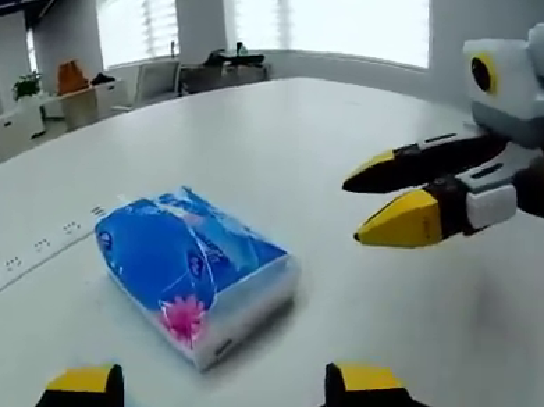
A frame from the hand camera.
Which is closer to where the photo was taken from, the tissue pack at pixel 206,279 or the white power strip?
The tissue pack.
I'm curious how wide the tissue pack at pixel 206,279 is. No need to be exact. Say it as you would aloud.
Nine centimetres.
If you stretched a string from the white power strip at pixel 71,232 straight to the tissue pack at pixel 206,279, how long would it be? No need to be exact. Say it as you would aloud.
Twenty-three centimetres.
